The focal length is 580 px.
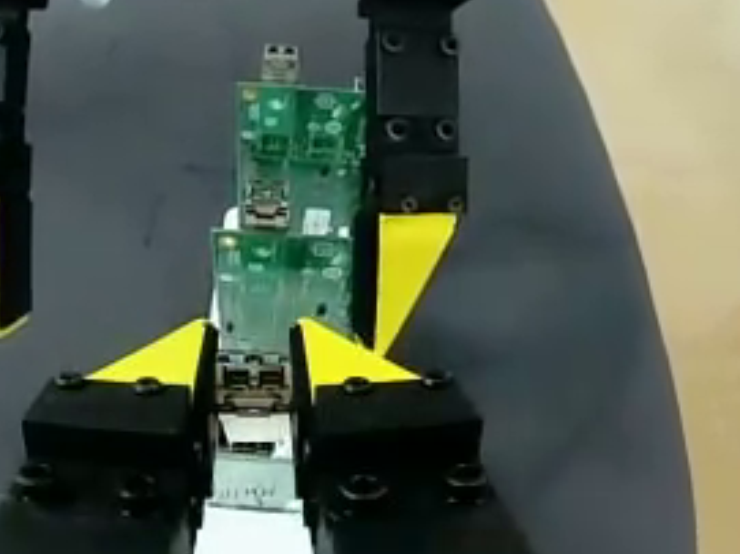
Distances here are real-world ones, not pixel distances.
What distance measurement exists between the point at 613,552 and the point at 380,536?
28.4cm

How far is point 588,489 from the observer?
0.302 m

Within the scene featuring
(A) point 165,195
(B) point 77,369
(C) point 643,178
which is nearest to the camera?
(B) point 77,369

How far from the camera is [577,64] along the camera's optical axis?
1717 millimetres

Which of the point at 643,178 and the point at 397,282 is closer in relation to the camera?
the point at 397,282

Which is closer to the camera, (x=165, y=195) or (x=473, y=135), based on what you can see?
(x=165, y=195)

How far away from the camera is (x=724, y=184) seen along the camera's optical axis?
153.0 centimetres

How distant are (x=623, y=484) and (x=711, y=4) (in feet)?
8.809

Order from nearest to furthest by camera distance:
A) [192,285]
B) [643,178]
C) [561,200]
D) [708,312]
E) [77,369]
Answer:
[77,369] < [192,285] < [561,200] < [708,312] < [643,178]

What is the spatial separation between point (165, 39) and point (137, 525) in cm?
47.3

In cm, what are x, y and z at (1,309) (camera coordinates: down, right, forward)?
(1.3, -8.7, 12.0)

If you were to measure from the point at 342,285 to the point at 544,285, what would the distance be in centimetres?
19.6

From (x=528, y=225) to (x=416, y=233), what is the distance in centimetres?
28.6

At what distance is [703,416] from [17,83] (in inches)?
54.83

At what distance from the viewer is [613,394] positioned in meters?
0.335

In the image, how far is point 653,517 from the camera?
0.294 m

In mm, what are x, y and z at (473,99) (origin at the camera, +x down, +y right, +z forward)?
(-144, 89, 462)

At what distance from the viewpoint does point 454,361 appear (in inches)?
13.26

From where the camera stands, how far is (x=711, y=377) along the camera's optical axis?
1196mm

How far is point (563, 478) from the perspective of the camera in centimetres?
30.5

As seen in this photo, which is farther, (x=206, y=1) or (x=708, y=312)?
(x=708, y=312)

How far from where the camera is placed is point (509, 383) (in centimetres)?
33.3

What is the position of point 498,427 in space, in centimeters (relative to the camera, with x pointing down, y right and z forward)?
(8.8, 7.4, 31.8)
